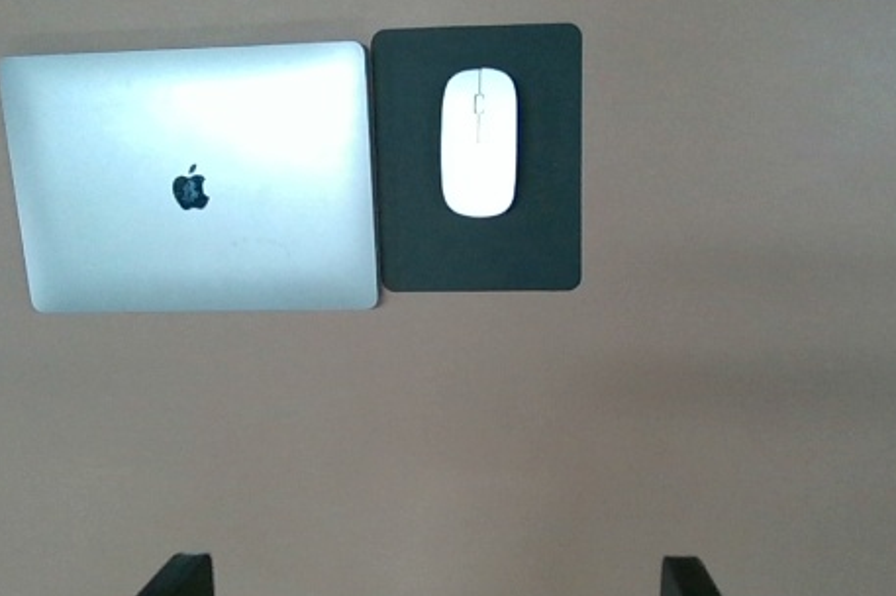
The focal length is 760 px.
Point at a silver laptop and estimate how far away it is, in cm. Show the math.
Pixel: (193, 177)
Opposite edges: (16, 189), (369, 174)
Size in the image = √((369 - 16)² + (189 - 174)²) = 353 px
Physical size ≈ 30.1 cm
Distance = focal length × physical size / size in the image = 760 × 30.1 / 353 = 64.8 cm
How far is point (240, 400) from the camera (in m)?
0.660
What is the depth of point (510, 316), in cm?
63.0
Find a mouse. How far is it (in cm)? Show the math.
Pixel: (481, 95)
Opposite edges: (478, 69), (478, 216)
Size in the image = 216 - 69 = 147 px
Physical size ≈ 11.4 cm
Distance = focal length × physical size / size in the image = 760 × 11.4 / 147 = 58.9 cm
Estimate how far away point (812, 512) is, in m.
0.645
